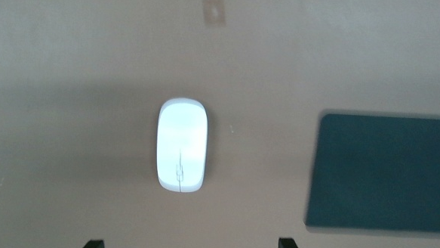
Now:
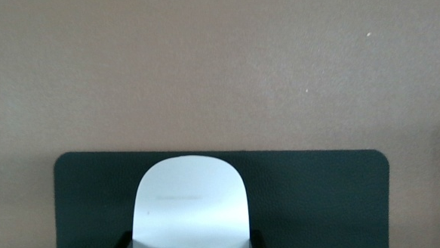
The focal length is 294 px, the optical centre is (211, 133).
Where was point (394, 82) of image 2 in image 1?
out of view
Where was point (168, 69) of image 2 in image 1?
[389, 68]
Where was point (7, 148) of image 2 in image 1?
[297, 104]
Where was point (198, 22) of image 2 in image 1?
[410, 44]
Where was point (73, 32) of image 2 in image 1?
[342, 44]
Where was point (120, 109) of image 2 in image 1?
[360, 87]
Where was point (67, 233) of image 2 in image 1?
[321, 148]
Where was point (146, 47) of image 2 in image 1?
[380, 55]
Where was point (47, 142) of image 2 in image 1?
[318, 102]
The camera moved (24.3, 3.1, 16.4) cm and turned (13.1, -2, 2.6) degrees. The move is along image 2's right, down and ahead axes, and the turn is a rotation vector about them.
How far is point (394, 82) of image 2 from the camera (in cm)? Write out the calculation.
Same point in image 1: out of view, so can't triangulate
Depth by eye ≈ 17.1 cm
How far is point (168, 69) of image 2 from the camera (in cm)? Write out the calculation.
Same point in image 1: (389, 68)
Lens distortion: small
With the camera's turn undone = (389, 68) rotated by (-13.1, 2, -2.6) degrees = (397, 127)
Disparity in x = 397 - 168 = 229 px
Pixels from centre = 397 - 211 = 186 px
Depth = (focal length × move right - pixels from centre × move ahead) / disparity = (294 × 24.3 - 186 × 16.4) / 229 = (7144.2 - 3050.4) / 229 = 4093.8 / 229 = 17.9 cm
